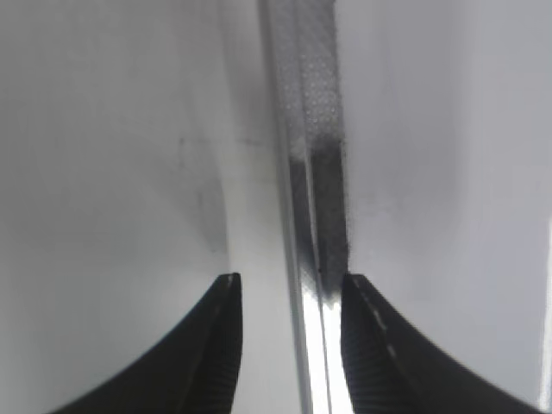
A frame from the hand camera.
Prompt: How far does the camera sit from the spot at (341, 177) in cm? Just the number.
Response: 12.3

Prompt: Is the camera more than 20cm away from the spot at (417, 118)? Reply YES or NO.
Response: NO.

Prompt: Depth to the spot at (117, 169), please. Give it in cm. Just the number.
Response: 12.5

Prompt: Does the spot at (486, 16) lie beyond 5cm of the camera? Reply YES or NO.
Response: YES.

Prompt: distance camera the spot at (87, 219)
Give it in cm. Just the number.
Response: 12.8

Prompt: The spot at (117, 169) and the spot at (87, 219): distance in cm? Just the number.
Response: 1.8

